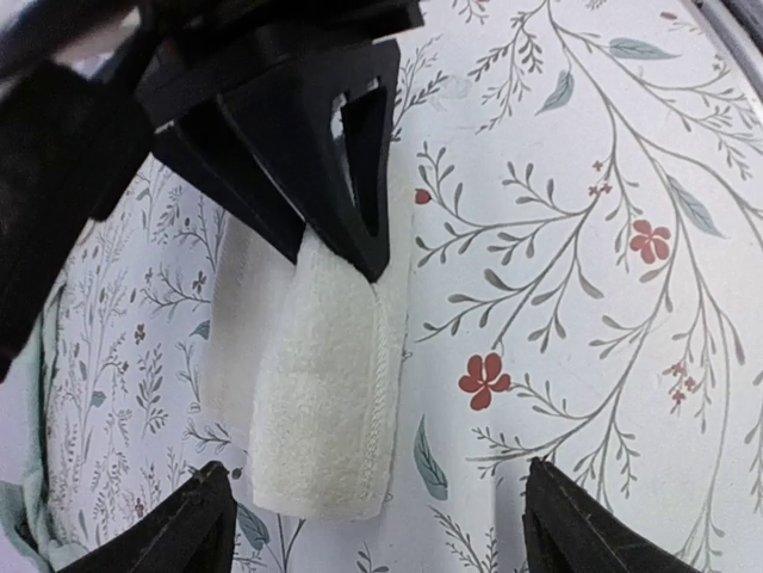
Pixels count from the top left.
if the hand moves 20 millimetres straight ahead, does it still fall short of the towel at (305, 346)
Yes.

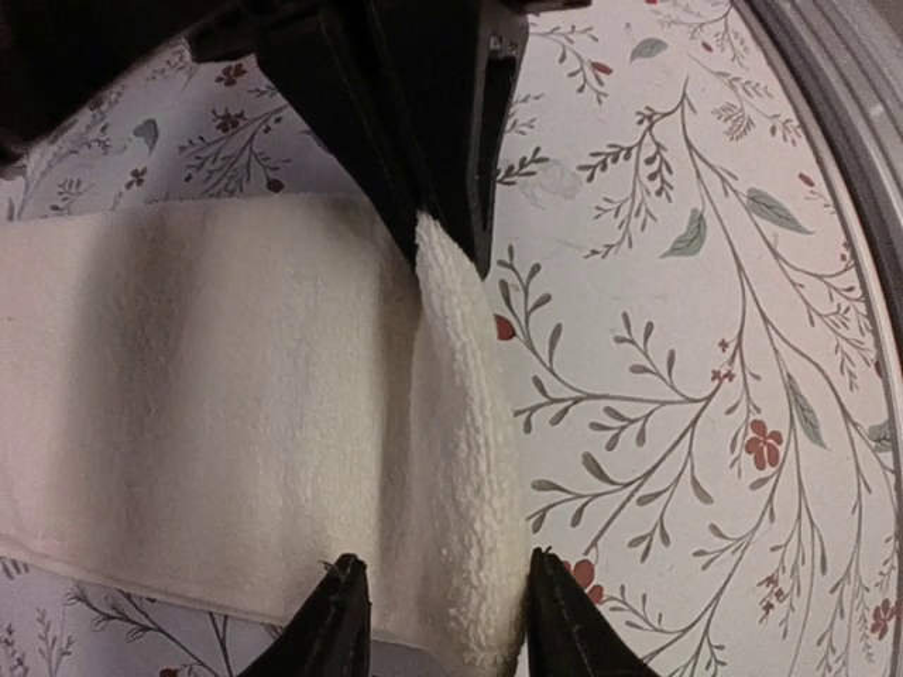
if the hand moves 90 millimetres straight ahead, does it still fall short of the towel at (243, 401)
No.

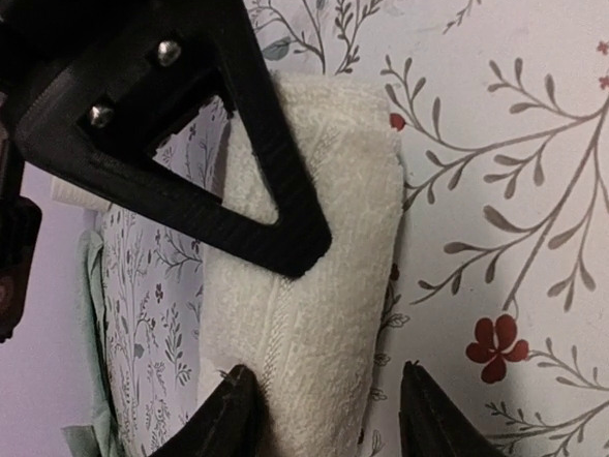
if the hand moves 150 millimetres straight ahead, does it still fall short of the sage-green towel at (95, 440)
No.

